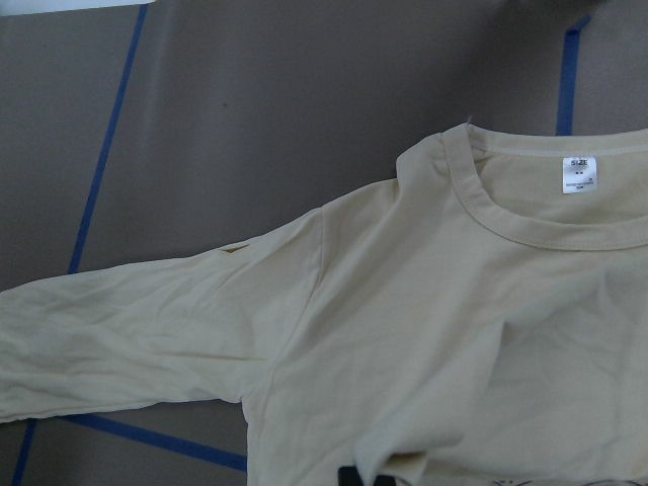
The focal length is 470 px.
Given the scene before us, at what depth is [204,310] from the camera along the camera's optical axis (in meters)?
0.375

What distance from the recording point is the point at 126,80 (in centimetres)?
46.3

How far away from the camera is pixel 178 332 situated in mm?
376

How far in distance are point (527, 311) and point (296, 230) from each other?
174 millimetres

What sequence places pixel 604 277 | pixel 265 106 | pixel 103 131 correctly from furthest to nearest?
pixel 103 131 > pixel 265 106 > pixel 604 277

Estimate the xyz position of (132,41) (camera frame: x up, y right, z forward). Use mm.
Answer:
(203, -196, 473)

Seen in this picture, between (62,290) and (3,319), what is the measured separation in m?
0.069

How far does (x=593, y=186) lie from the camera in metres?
0.312

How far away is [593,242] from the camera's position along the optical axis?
0.998ft

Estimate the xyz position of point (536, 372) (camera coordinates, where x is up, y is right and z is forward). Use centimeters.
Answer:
(-8.1, 13.1, 29.2)

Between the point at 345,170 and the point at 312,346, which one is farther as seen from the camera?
the point at 345,170

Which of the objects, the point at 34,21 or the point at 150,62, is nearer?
the point at 150,62

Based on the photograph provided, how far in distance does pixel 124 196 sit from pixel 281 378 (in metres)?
0.223

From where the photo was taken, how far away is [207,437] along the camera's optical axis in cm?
34.9

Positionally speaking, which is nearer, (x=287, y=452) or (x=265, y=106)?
(x=287, y=452)

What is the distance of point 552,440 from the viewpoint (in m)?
0.278

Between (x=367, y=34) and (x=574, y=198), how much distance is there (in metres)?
0.212

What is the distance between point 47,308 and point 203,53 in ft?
0.896

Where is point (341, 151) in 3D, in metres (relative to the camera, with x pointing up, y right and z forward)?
(0.072, 0.013, 0.375)

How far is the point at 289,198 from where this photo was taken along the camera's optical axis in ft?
1.243

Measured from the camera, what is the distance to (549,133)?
330 mm

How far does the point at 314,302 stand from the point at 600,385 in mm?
192

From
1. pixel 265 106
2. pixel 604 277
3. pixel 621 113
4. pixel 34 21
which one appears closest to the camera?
pixel 604 277
